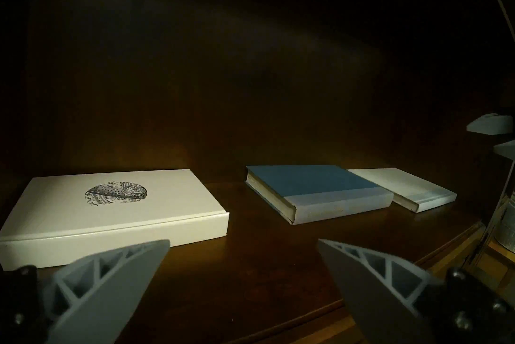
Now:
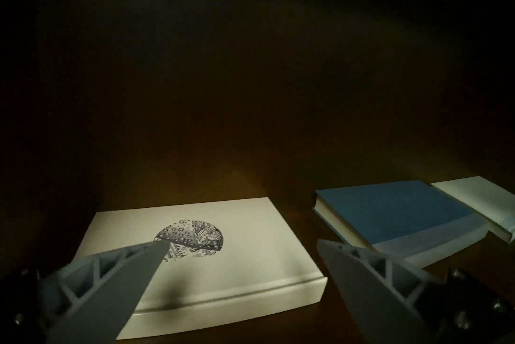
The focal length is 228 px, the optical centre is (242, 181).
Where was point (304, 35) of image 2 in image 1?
[236, 40]
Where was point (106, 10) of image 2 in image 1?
[86, 6]
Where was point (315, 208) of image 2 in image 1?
[247, 181]
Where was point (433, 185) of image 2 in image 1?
[348, 170]
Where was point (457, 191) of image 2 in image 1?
[370, 175]
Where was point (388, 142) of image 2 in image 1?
[305, 131]
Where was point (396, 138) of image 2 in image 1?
[312, 128]
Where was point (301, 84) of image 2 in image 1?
[233, 78]
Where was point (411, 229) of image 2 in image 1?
[316, 191]
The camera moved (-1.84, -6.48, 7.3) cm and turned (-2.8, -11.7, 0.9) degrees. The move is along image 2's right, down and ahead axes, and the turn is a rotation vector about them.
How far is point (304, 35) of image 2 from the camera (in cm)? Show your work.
Same point in image 1: (236, 40)
Lens distortion: too large to triangulate
Depth ≈ 25.3 cm
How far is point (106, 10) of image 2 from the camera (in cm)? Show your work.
Same point in image 1: (86, 6)
Lens distortion: too large to triangulate
Depth ≈ 19.4 cm
